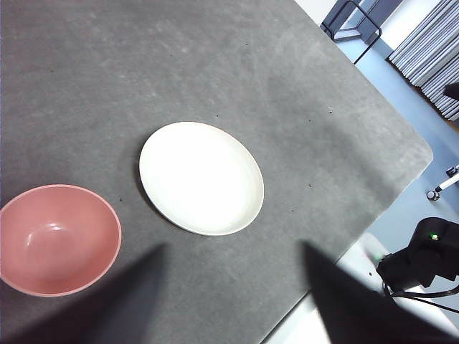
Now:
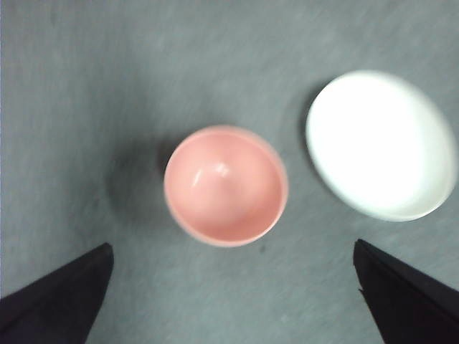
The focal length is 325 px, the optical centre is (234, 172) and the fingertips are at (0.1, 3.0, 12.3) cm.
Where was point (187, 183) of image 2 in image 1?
[18, 246]
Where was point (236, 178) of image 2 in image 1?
[72, 231]
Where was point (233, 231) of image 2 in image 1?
[72, 281]
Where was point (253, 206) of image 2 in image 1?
[93, 253]
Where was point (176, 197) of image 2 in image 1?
[6, 261]
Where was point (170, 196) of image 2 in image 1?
out of view
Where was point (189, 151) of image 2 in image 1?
[16, 213]
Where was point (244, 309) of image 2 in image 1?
out of view
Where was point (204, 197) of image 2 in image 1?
[38, 256]
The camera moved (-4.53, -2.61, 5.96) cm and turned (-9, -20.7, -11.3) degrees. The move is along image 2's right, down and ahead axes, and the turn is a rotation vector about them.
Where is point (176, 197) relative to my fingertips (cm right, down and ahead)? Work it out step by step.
In image 1: (6, 261)
Lens distortion: small
Corrected for the turn = (6, 261) rotated by (9, 20.7, 11.3) degrees = (147, 171)
Parallax in x = 147 - 176 = -29 px
Pixels from centre = 147 - 234 = -87 px
Depth = (focal length * move right - pixels from centre * move ahead) / parallax = (325 * (-4.53) - (-87) * 5.96) / (-29) = (-1472.25 - (-518.52)) / (-29) = -953.73 / (-29) = 32.9 cm
Right of the camera = (x - centre x) * depth / focal length = (176 - 234) * 32.9 / 325 = -5.9 cm
Down from the camera = (y - centre y) * depth / focal length = (197 - 172) * 32.9 / 325 = 2.5 cm
Offset = (right, down, depth) - fingertips = (-5.9, 2.5, 32.9) - (0.1, 3.0, 12.3) = (-6.0, -0.5, 20.6) cm
Between the fingers? no
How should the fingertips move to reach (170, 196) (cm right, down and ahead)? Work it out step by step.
In image 1: out of view, so can't triangulate
Depth by eye ≈ 30.6 cm
Right of the camera = (x - centre x) * depth / focal length = (170 - 234) * 30.6 / 325 = -6.0 cm
Down from the camera = (y - centre y) * depth / focal length = (196 - 172) * 30.6 / 325 = 2.3 cm
Offset = (right, down, depth) - fingertips = (-6.0, 2.3, 30.6) - (0.1, 3.0, 12.3) = (-6.1, -0.7, 18.3) cm
Between the fingers? no
